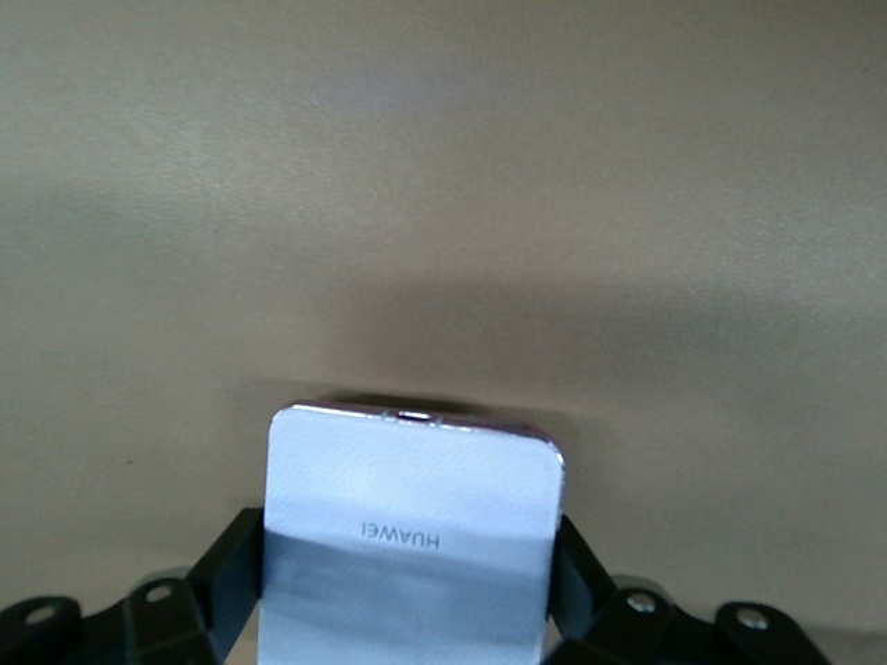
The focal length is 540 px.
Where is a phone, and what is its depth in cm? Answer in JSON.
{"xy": [410, 520], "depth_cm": 13.2}
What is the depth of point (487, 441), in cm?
13.1
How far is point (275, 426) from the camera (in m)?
0.136
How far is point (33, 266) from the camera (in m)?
0.156
